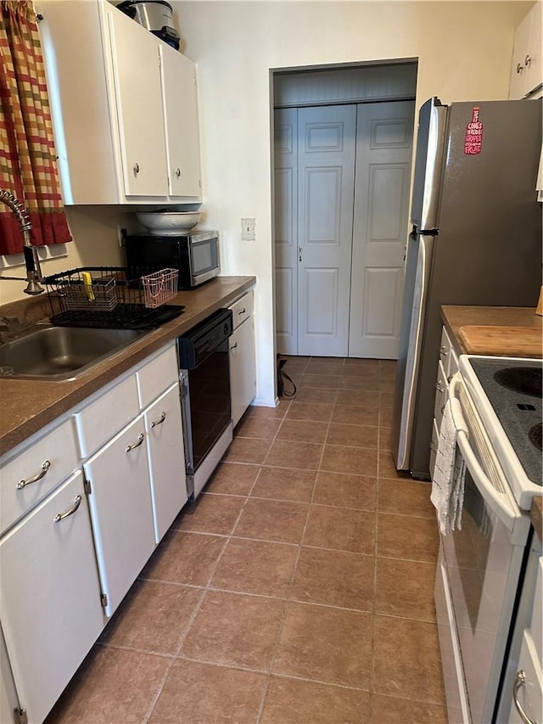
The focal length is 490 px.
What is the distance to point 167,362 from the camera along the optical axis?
1.93 meters

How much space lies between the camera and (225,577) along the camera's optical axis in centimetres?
191

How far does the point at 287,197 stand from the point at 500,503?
376cm

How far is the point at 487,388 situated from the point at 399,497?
129cm

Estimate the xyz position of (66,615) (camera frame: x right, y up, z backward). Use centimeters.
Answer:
(-55, -68, -133)

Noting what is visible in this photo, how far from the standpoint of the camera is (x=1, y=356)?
5.51ft

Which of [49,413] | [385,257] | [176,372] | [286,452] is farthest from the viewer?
[385,257]

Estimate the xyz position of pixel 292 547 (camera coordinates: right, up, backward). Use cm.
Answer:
(9, -78, -207)

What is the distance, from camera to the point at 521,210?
2066 millimetres

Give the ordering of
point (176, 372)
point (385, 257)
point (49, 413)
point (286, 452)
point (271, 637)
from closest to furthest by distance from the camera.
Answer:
point (49, 413) → point (271, 637) → point (176, 372) → point (286, 452) → point (385, 257)

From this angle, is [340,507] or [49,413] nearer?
[49,413]

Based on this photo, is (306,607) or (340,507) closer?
(306,607)

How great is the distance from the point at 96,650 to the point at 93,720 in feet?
0.77

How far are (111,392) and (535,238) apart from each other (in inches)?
71.8

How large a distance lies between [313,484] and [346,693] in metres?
1.12

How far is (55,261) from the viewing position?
2301 millimetres

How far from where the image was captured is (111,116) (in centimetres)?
214

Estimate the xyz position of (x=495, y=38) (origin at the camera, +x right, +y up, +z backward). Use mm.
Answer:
(1112, 1609, -2451)

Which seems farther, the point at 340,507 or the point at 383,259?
the point at 383,259

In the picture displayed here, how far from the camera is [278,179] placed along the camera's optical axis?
13.8ft

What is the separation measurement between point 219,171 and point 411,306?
4.92 ft

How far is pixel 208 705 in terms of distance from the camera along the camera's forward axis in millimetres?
1422

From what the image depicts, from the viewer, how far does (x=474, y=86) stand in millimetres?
2523
